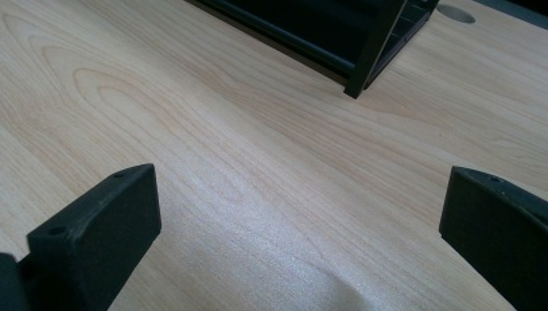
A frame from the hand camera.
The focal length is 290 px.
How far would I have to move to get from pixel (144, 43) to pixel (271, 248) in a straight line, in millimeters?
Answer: roughly 254mm
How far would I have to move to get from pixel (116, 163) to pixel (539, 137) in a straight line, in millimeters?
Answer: roughly 431mm
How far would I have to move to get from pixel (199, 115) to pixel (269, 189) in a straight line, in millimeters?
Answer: roughly 94mm
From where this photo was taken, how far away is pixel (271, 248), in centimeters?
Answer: The depth is 19.0cm.
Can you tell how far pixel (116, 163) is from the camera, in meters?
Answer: 0.210m or so.
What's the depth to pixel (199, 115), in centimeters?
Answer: Close to 25.6cm.
